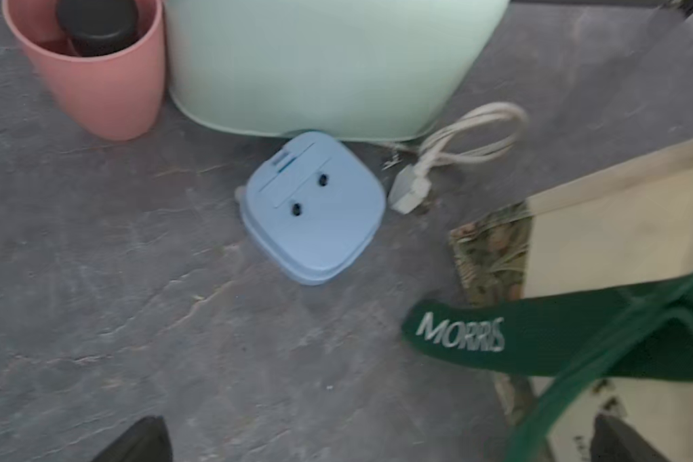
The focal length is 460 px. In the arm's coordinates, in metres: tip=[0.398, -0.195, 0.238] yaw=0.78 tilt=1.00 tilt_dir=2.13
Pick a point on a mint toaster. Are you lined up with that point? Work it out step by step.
Mint toaster: pixel (315, 39)
Going straight down, the gripper lands at: (266, 435)
Error right in the image ≈ -0.005 m (as if seen from straight overhead; perspective puts the point's pixel right of the landing spot)
Error up in the image ≈ 0.199 m
Image right, in the arm's axes = (cos(yaw), sin(yaw)) = (cos(0.78), sin(0.78)) = (0.711, 0.703)
Image up, in the arm's axes = (-sin(yaw), cos(yaw)) = (-0.703, 0.711)
Move = error right × image right + error up × image up = -0.005 × (0.711, 0.703) + 0.199 × (-0.703, 0.711) = (-0.143, 0.138) m
New position = tip + move = (0.398, -0.195) + (-0.143, 0.138) = (0.255, -0.057) m
Distance to move = √((-0.143)² + 0.138²) = 0.199 m
Lined up (within 0.02 m)? 0.199 ≥ 0.02, so no
